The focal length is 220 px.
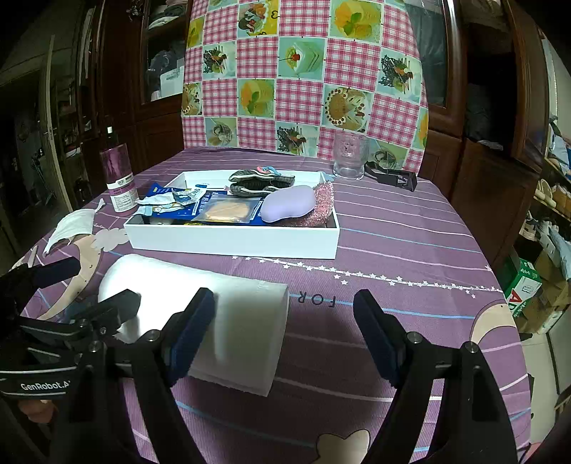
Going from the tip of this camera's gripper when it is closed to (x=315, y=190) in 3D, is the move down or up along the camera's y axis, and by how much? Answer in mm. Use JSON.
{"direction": "up", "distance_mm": 96}

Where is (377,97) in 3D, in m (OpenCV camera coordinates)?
(0.227, -0.329, 0.413)

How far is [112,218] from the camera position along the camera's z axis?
323mm

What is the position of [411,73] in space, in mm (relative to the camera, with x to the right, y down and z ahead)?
(301, -378, 339)

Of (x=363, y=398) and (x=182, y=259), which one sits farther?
(x=182, y=259)

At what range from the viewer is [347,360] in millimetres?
144

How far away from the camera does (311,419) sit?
10.6 centimetres

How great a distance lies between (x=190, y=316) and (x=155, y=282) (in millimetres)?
66

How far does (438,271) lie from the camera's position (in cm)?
21.9

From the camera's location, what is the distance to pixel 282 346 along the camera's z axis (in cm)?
15.7

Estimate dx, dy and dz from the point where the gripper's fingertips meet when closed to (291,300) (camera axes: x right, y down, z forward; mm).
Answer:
(6, 23, 67)

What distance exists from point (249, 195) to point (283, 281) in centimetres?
14.4

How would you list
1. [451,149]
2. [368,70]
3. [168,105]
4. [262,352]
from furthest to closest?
1. [168,105]
2. [451,149]
3. [368,70]
4. [262,352]

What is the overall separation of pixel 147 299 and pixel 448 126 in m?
0.697

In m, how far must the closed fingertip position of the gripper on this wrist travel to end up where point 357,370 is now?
0.086

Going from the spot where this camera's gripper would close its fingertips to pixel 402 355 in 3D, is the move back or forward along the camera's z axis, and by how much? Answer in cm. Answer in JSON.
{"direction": "back", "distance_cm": 7.1}

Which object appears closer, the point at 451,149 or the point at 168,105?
the point at 451,149

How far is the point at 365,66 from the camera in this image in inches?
14.42

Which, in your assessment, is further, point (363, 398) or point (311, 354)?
point (311, 354)

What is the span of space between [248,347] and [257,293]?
3.2 cm

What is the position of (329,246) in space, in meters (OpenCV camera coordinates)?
(0.050, 0.011, 0.229)

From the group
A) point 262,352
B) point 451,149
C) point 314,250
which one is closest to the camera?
point 262,352

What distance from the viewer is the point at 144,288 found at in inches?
4.93

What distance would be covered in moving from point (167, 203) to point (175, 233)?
0.068 m

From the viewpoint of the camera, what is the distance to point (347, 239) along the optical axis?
0.902 feet

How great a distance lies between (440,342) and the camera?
14.3cm

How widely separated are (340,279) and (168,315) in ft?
0.542
